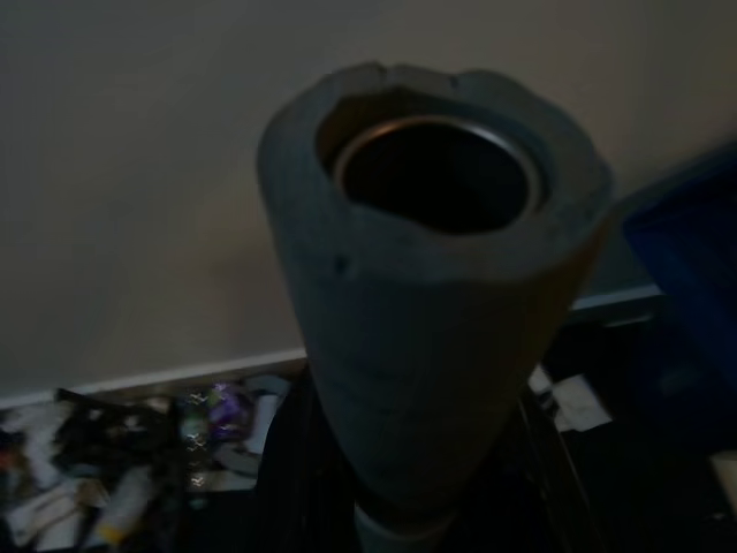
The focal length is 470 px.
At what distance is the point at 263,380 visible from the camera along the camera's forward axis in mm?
728

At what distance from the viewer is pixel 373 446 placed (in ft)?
0.191

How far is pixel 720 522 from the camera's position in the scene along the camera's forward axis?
595mm

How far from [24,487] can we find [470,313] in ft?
3.033

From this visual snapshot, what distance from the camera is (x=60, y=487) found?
2.298 ft

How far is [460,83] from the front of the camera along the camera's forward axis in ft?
0.203

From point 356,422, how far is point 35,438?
35.00 inches

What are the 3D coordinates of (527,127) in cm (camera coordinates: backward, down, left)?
(-5.7, -1.9, -2.0)

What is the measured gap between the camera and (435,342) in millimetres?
48

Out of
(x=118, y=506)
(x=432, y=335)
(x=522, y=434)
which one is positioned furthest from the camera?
(x=118, y=506)

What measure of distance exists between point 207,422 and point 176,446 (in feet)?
0.192

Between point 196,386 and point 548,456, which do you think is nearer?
point 548,456

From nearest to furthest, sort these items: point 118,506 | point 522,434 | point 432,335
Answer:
1. point 432,335
2. point 522,434
3. point 118,506

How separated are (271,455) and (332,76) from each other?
53 millimetres

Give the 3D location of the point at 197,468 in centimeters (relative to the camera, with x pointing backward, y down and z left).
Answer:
(-69.6, 28.8, 26.0)

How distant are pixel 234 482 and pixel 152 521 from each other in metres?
0.125

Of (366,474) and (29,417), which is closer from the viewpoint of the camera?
(366,474)

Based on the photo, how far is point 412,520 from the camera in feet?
0.241

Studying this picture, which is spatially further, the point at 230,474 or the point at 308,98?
the point at 230,474

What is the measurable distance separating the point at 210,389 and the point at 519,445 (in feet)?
2.423

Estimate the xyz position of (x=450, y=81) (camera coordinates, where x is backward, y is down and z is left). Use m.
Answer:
(-0.062, -0.026, -0.011)

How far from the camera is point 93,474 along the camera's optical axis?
0.700 metres

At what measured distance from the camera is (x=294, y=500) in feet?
0.195
